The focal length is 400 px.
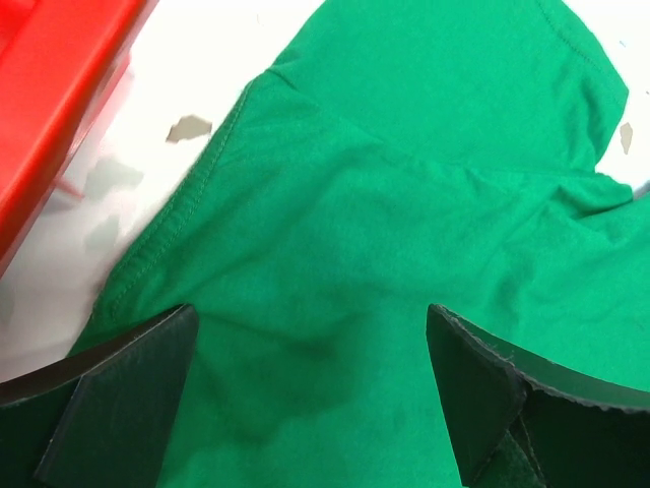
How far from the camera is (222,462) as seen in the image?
155mm

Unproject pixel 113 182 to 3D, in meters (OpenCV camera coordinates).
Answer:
(-0.081, -0.024, 0.145)

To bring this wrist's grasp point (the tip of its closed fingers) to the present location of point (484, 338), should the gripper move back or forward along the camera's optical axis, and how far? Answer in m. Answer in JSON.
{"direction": "back", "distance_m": 0.042}

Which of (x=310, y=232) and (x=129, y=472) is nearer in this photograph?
(x=129, y=472)

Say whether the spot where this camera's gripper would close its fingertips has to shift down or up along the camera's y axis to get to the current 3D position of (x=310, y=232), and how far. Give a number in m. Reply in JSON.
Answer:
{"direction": "up", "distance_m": 0.031}

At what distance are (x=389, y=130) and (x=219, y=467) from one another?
0.534 ft

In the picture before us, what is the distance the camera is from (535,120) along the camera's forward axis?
224 millimetres

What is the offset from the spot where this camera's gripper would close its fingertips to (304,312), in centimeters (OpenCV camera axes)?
(-0.3, 0.3, 2.0)

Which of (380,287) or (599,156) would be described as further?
(599,156)

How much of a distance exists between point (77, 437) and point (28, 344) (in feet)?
0.251

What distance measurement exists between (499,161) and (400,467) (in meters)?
0.163

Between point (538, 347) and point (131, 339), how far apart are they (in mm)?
205

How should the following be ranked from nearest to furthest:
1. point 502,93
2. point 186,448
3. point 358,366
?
point 186,448, point 358,366, point 502,93

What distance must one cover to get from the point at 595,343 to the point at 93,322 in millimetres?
264

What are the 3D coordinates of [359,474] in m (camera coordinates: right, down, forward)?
(0.012, 0.101, 0.175)

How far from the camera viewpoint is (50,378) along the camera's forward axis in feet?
0.263

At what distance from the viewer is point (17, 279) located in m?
0.133

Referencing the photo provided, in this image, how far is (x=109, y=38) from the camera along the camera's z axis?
8.9cm

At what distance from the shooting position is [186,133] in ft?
0.511

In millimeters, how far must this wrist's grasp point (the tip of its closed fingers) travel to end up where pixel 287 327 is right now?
22

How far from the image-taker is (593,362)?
0.768 feet

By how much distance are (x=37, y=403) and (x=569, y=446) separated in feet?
0.290

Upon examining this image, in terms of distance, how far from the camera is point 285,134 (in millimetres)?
168

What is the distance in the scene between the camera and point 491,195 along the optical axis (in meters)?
0.206

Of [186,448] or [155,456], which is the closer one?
[155,456]

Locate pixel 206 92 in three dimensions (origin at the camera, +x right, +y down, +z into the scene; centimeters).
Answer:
(-5.1, -6.3, 16.0)

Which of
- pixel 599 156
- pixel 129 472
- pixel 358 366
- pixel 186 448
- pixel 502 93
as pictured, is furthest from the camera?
pixel 599 156
